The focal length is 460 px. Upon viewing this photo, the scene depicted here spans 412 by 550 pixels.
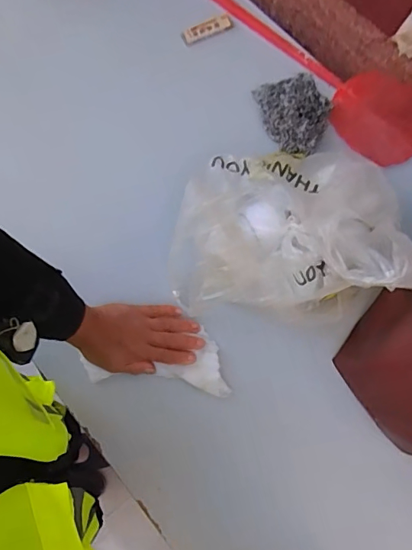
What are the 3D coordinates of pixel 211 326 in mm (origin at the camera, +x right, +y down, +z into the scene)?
(6, 70, 603)

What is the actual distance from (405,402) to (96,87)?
2.924 ft

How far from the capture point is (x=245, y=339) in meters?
0.61

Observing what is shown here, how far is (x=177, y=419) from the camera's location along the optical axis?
567 millimetres

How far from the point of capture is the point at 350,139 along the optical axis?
71.0 cm

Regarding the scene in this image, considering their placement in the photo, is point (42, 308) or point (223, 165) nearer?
point (42, 308)

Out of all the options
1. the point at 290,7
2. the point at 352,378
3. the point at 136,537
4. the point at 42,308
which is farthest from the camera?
the point at 136,537

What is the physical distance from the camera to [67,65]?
1.04 metres

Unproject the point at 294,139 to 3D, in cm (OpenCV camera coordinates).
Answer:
(12.0, -18.2, 65.7)

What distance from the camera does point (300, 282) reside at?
56.0cm

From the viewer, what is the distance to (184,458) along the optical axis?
55.3cm

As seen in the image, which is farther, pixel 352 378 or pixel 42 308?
pixel 352 378

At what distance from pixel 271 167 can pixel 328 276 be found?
0.15 metres

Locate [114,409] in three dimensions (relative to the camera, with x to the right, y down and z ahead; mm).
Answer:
(-118, 173, 563)

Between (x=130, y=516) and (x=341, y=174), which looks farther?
(x=130, y=516)

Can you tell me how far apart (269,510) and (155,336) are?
0.836 ft

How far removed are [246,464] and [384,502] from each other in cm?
17.1

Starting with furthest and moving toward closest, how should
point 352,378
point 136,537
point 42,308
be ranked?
point 136,537 → point 352,378 → point 42,308

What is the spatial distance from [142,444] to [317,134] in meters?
0.48

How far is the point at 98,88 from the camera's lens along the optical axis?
1.02 metres

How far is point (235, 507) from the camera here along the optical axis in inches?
21.17

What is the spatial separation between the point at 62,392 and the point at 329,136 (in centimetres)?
50.9

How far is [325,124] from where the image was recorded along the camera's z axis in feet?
2.24
